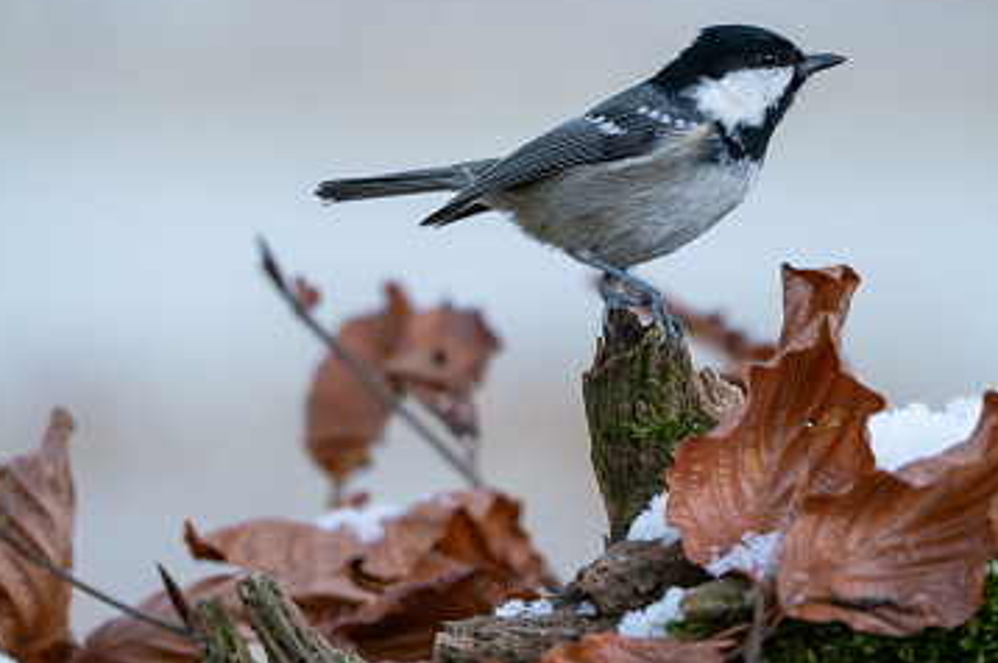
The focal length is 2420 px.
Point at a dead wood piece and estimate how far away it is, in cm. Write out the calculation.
Location: (642, 413)
Endpoints: (617, 541), (659, 332)
Span in pixels = √((659 − 617)² + (541 − 332)²) = 213 px
Actual span ≈ 4.0 cm
Distance from the camera = focal length × actual span / span in pixels = 2420 × 4.0 / 213 = 45.4 cm
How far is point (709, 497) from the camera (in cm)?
39.3
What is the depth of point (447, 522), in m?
0.51
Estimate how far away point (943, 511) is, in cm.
37.5
